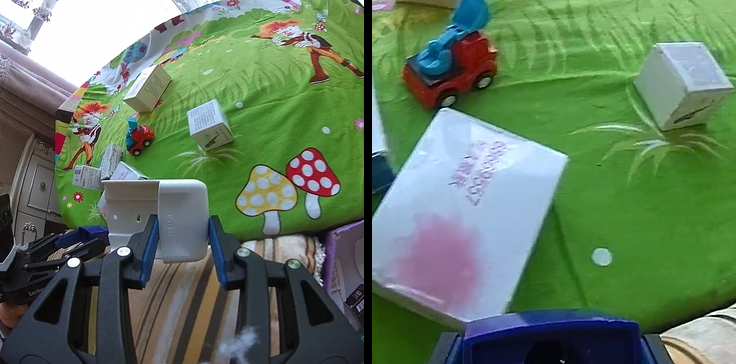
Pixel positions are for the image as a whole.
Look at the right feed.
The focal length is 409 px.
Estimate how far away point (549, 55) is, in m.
0.257
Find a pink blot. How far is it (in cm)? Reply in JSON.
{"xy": [441, 263], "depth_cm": 15.7}
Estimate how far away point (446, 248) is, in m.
0.159
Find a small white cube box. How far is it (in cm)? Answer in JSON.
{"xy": [680, 83], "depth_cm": 21.6}
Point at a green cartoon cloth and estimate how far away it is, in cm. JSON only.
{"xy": [622, 42], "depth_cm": 27.6}
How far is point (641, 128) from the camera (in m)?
0.247
